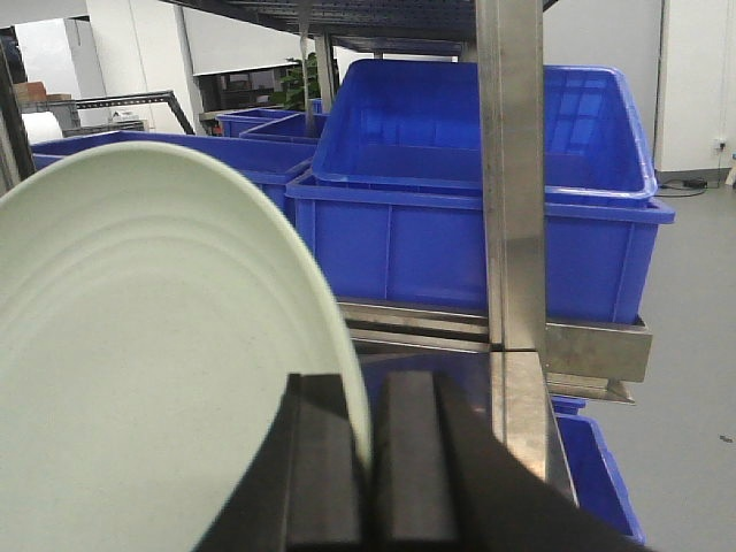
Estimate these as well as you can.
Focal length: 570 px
Operator: From where this photo was taken, how far away is the green plate at (162, 368)?
Robot: around 17.0 cm
Operator: Give a pixel on a steel upright post, and its distance along the optical axis in centimetres.
Robot: (512, 173), 60.7 cm
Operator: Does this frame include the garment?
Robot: no
Operator: Pixel (105, 289) — depth?
Robot: around 17.7 cm
